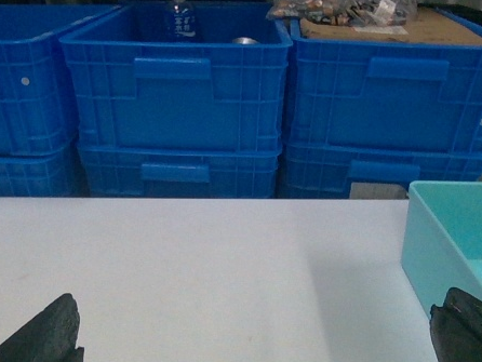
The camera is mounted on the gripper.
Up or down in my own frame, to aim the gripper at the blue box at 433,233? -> Down.
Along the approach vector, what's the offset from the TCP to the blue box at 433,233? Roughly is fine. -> Around 0.26m.
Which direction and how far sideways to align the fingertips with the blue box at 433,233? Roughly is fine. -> 0.19m to the right.
